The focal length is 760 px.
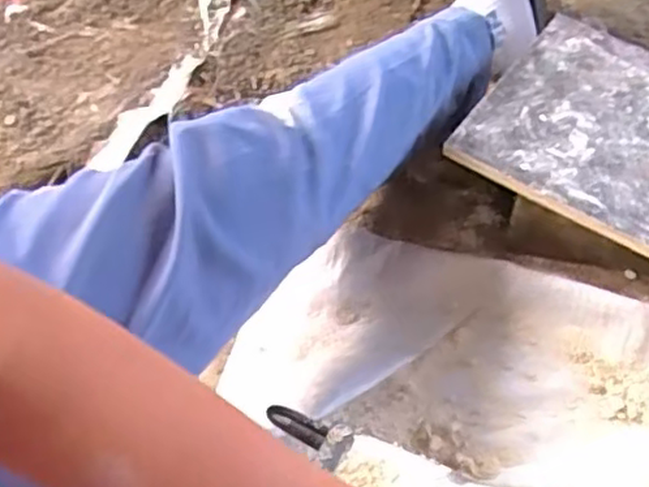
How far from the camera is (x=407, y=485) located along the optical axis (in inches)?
20.73

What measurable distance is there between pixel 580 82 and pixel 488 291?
0.823 ft

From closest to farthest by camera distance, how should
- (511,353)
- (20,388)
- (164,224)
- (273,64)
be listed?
(20,388)
(164,224)
(511,353)
(273,64)

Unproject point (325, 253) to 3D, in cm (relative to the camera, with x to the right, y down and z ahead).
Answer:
(0.1, 1.0, 79.6)

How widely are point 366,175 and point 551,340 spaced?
244 mm

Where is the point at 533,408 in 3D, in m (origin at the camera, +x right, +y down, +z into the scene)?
(0.193, 0.152, 0.693)

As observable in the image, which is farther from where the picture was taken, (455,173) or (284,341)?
(455,173)

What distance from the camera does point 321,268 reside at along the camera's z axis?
0.789 metres

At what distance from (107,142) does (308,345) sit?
34.2cm

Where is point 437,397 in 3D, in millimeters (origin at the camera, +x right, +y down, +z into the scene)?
(105, 144, 706)

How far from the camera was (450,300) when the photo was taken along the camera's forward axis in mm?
757

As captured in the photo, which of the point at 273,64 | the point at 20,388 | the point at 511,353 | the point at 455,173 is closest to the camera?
the point at 20,388

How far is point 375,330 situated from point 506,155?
216mm

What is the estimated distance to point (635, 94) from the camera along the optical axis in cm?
78.6

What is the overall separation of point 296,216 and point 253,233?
4.5 cm

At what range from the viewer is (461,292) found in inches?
29.94

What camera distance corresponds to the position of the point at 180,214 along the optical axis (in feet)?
1.746

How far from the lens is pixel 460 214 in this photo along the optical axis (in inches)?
33.28

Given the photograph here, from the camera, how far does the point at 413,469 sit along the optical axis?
535mm

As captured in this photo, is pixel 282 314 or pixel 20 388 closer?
pixel 20 388

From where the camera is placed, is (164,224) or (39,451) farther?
(164,224)

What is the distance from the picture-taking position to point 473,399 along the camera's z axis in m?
0.703

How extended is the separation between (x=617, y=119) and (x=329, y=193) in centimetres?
33.7
